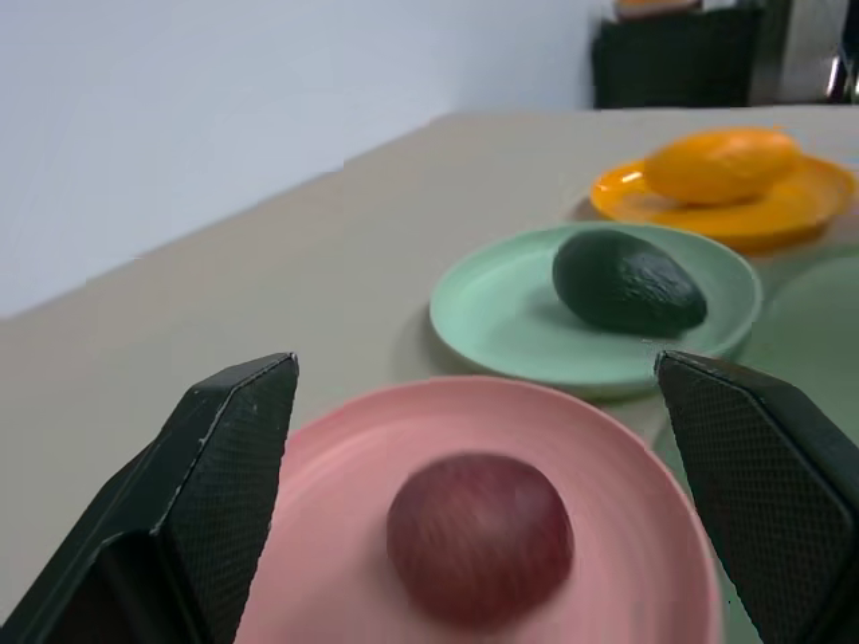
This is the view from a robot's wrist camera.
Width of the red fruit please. roughly 6.0 cm
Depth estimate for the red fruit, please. roughly 16.5 cm
